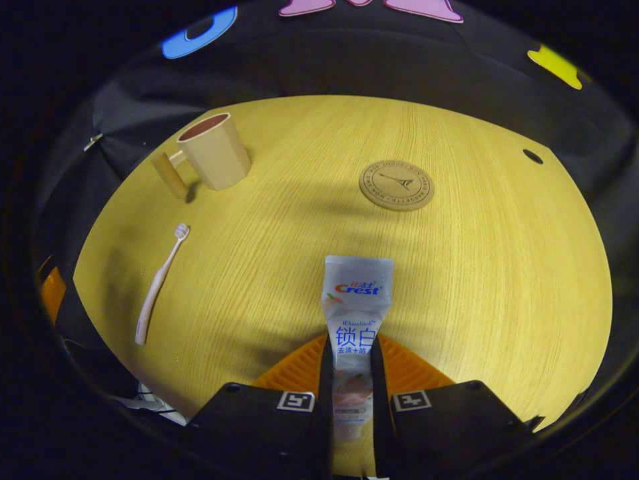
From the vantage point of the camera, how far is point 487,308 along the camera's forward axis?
14.2 centimetres

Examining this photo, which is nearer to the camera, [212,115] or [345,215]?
[345,215]

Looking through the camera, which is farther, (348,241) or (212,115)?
(212,115)

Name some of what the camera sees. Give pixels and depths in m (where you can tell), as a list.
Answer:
- toothpaste [356,300]
- toothbrush [158,283]
- coaster [396,185]: 0.232 m
- cup [213,159]: 0.216 m

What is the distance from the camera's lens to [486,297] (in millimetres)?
147

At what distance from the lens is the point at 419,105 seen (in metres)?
0.39

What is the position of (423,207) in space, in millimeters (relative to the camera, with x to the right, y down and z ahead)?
(115, -42, 215)

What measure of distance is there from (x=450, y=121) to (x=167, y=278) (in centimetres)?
59.5

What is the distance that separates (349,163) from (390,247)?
0.490 feet

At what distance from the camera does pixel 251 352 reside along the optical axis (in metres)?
0.15

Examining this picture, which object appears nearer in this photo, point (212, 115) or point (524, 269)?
point (524, 269)

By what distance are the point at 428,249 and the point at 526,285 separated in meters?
0.13

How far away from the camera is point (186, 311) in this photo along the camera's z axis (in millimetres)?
178

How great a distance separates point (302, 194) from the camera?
0.24 meters

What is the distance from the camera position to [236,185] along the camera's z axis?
0.27 m

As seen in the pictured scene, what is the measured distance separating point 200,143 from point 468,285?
0.32m

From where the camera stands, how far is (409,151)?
10.81 inches

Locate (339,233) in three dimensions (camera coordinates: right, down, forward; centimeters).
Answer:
(2.0, -0.7, 20.7)
